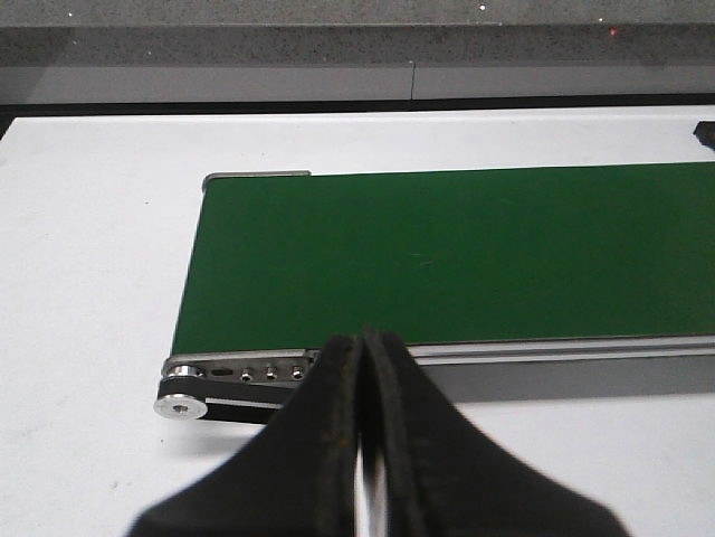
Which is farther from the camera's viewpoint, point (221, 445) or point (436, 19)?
point (436, 19)

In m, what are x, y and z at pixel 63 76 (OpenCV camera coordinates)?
(-0.290, -0.166, 0.546)

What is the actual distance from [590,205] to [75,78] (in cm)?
48.9

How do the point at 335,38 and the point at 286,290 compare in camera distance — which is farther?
the point at 335,38

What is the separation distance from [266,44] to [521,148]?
0.265 m

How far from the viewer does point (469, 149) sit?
0.544 m

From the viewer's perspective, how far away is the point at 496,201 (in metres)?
0.394

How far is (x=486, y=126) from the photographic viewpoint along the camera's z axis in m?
0.568

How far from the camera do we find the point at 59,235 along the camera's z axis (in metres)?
0.461

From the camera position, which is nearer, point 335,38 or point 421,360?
point 421,360

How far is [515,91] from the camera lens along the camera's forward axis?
0.578m

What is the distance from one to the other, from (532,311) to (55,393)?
31.1 cm

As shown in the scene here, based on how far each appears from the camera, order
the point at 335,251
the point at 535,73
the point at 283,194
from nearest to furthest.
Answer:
the point at 335,251
the point at 283,194
the point at 535,73

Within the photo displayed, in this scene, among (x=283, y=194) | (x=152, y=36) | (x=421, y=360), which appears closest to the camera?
(x=421, y=360)

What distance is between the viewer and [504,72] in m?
0.559

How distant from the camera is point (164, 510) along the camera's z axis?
0.179 ft

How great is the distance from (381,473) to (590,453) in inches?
11.97

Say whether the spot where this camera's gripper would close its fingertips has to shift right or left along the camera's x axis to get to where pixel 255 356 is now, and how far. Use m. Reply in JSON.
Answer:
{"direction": "left", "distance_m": 0.057}

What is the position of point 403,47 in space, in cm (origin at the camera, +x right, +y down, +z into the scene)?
(4.4, -19.0, 53.2)

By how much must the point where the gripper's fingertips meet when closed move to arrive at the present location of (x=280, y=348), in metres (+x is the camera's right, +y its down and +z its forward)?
(-0.043, 0.025, 0.194)

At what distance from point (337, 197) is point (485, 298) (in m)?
0.129

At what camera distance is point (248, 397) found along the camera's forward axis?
0.301 metres

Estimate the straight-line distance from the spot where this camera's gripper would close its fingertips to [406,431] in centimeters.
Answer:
4.3

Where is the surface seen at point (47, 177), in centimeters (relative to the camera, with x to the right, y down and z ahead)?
(-28.5, -6.3, 50.9)

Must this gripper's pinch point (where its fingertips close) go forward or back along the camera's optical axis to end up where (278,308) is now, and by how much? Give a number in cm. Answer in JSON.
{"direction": "forward", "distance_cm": 21.4}

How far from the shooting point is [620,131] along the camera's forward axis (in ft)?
1.844

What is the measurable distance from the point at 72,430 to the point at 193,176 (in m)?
0.244
